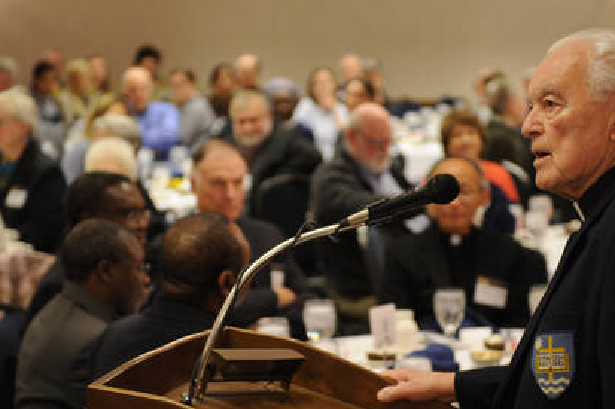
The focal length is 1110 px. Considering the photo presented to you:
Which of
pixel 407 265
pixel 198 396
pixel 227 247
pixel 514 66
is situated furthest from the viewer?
pixel 514 66

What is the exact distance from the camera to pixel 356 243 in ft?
18.5

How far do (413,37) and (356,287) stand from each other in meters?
9.35

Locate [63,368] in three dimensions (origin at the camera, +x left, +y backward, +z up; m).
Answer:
(0.66, -3.02, -0.45)

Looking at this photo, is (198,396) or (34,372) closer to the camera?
(198,396)

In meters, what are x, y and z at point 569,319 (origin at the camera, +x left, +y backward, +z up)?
(-0.40, -1.68, -0.17)

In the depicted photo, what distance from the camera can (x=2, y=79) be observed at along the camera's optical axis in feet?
37.1

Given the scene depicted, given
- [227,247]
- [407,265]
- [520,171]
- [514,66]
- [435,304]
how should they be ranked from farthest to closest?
[514,66]
[520,171]
[407,265]
[435,304]
[227,247]

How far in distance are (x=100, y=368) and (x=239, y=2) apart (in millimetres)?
12471

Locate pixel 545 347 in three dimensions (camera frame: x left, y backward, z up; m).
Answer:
(-0.36, -1.68, -0.22)

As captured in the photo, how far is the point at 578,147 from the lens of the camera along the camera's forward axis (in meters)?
1.74

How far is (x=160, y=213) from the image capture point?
19.5 ft

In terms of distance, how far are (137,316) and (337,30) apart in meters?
12.3

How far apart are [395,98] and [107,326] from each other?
1177cm

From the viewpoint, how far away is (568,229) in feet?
20.3

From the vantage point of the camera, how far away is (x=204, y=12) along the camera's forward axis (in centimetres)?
1480

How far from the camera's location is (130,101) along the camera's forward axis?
10448mm

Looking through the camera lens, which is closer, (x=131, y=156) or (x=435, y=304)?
(x=435, y=304)

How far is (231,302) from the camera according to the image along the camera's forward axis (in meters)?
1.89

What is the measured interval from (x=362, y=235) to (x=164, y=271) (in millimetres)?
3142

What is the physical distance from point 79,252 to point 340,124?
24.7 feet

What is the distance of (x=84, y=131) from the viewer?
24.8 feet

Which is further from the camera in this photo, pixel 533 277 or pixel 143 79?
pixel 143 79
